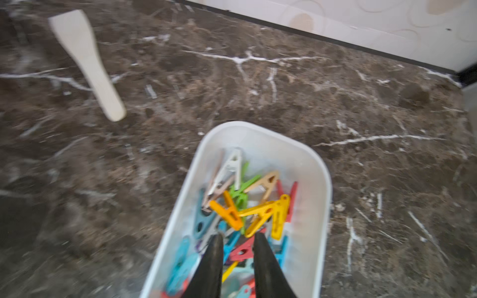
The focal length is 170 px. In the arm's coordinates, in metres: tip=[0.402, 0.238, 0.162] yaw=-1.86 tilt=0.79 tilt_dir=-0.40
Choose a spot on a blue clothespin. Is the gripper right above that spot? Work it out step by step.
Blue clothespin: pixel (202, 221)
Where the gripper would land: (226, 224)
Error right in the image ≈ -0.031 m
Error up in the image ≈ 0.002 m
Image right, in the arm's axes = (cos(yaw), sin(yaw)) = (cos(-1.86), sin(-1.86)) = (-0.285, -0.958)
Image up, in the arm's axes = (-sin(yaw), cos(yaw)) = (0.958, -0.285)
Move = error right × image right + error up × image up = -0.031 × (-0.285, -0.958) + 0.002 × (0.958, -0.285) = (0.011, 0.029) m
Target = tip + move = (0.402, 0.238) + (0.011, 0.029) = (0.413, 0.267) m
Distance to move = √(0.011² + 0.029²) = 0.031 m
Lined up (within 0.02 m)? 0.031 ≥ 0.02, so no
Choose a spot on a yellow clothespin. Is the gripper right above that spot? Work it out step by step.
Yellow clothespin: pixel (269, 179)
Where the gripper would land: (226, 224)
Error right in the image ≈ 0.064 m
Error up in the image ≈ 0.056 m
Image right, in the arm's axes = (cos(yaw), sin(yaw)) = (cos(-1.86), sin(-1.86)) = (-0.285, -0.958)
Image up, in the arm's axes = (-sin(yaw), cos(yaw)) = (0.958, -0.285)
Move = error right × image right + error up × image up = 0.064 × (-0.285, -0.958) + 0.056 × (0.958, -0.285) = (0.035, -0.077) m
Target = tip + move = (0.402, 0.238) + (0.035, -0.077) = (0.437, 0.161) m
Distance to move = √(0.035² + (-0.077)²) = 0.085 m
Lined up (within 0.02 m)? 0.085 ≥ 0.02, so no
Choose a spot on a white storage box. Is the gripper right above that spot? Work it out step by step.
White storage box: pixel (270, 151)
Where the gripper would land: (226, 224)
Error right in the image ≈ 0.061 m
Error up in the image ≈ 0.090 m
Image right, in the arm's axes = (cos(yaw), sin(yaw)) = (cos(-1.86), sin(-1.86)) = (-0.285, -0.958)
Image up, in the arm's axes = (-sin(yaw), cos(yaw)) = (0.958, -0.285)
Move = error right × image right + error up × image up = 0.061 × (-0.285, -0.958) + 0.090 × (0.958, -0.285) = (0.069, -0.084) m
Target = tip + move = (0.402, 0.238) + (0.069, -0.084) = (0.471, 0.154) m
Distance to move = √(0.069² + (-0.084)²) = 0.109 m
Lined up (within 0.02 m)? 0.109 ≥ 0.02, so no
